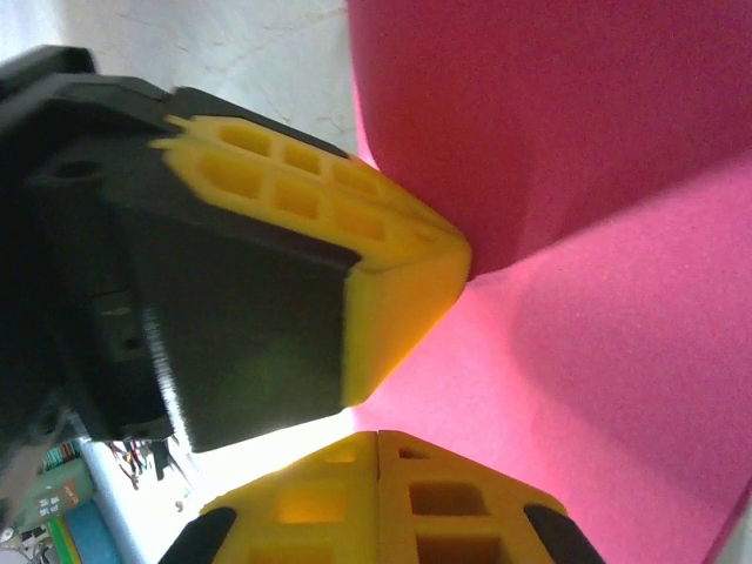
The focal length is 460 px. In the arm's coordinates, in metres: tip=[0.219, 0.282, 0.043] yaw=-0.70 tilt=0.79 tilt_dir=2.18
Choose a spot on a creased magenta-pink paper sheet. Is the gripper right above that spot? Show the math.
Creased magenta-pink paper sheet: pixel (578, 132)
Spot straight below the gripper: (471, 395)
Error right in the image ≈ 0.022 m
Error up in the image ≈ 0.063 m
Image right, in the arm's axes = (cos(yaw), sin(yaw)) = (cos(-0.70), sin(-0.70)) = (0.765, -0.644)
Image up, in the arm's axes = (-sin(yaw), cos(yaw)) = (0.644, 0.765)
Move = error right * image right + error up * image up = 0.022 * (0.765, -0.644) + 0.063 * (0.644, 0.765) = (0.057, 0.034) m
New position = tip + move = (0.219, 0.282) + (0.057, 0.034) = (0.276, 0.316) m
Length of the move = sqrt(0.057^2 + 0.034^2) = 0.066 m
Lined up (within 0.02 m)? 0.066 >= 0.02, so no
